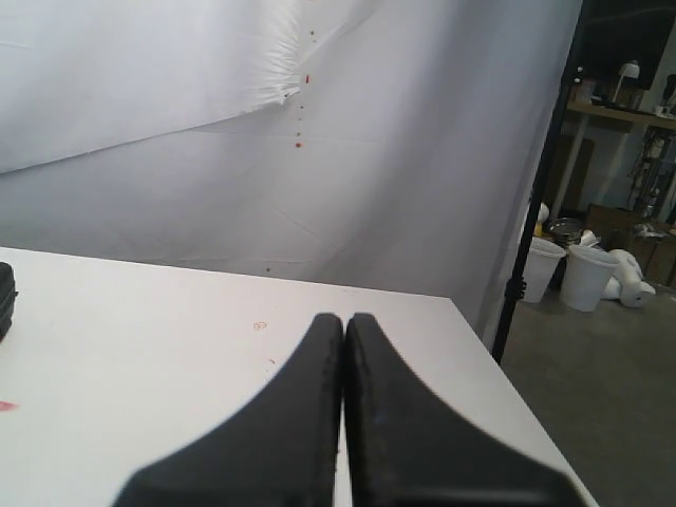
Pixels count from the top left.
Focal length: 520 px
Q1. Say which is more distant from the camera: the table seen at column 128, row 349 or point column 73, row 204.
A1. Point column 73, row 204 lies farther out.

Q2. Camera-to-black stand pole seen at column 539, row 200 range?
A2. 104.1 cm, roughly.

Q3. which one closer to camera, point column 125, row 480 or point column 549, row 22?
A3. Point column 125, row 480.

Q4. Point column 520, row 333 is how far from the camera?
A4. Depth: 260.2 cm.

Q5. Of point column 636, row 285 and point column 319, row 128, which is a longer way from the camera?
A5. Point column 636, row 285, by depth.

